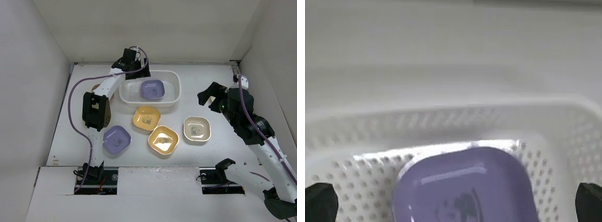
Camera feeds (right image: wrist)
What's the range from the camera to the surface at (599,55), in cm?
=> About 52.0 centimeters.
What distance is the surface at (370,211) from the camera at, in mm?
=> About 384 millimeters.
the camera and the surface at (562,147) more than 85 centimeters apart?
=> No.
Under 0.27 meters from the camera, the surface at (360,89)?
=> No.
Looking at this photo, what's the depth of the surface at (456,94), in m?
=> About 0.443 meters.
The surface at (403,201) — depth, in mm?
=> About 389 millimeters.
